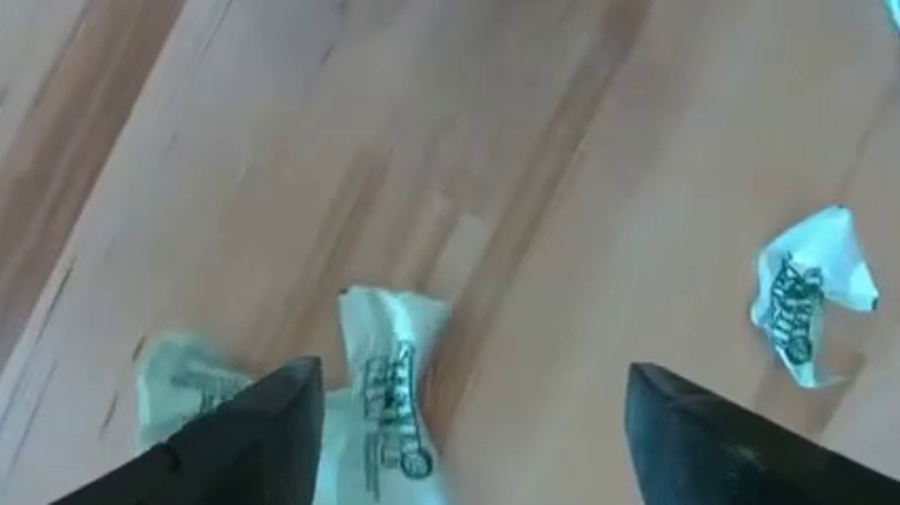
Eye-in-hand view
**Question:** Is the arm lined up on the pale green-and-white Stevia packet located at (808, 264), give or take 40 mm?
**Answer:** No.

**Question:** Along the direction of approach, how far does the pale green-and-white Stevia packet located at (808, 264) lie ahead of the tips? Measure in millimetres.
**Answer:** About 80 mm.

